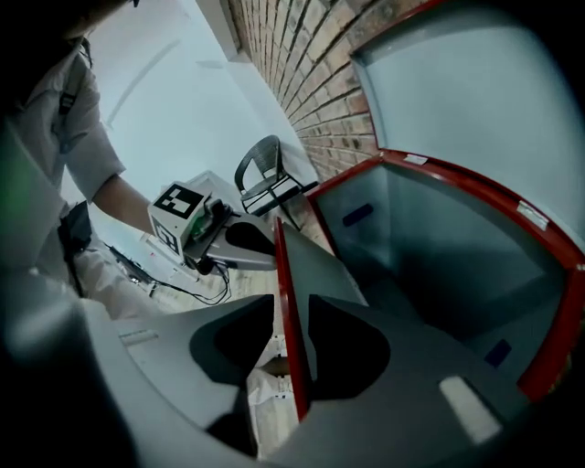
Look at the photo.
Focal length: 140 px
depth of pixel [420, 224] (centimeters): 22.4
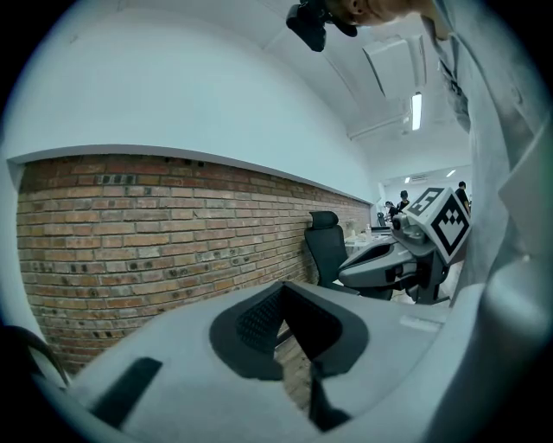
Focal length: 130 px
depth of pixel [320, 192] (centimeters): 147.5
